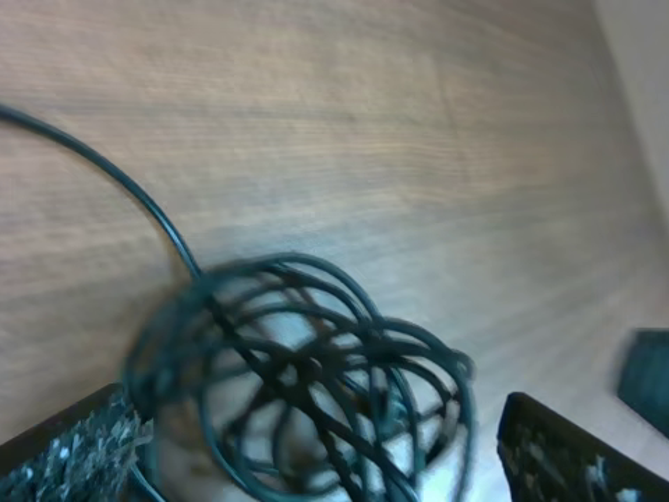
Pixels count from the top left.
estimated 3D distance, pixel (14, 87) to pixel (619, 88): 29.0 inches
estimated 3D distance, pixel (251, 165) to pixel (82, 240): 2.9 inches
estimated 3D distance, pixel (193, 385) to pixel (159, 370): 0.5 inches
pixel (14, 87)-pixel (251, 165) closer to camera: Pixel (14, 87)
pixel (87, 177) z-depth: 5.7 inches
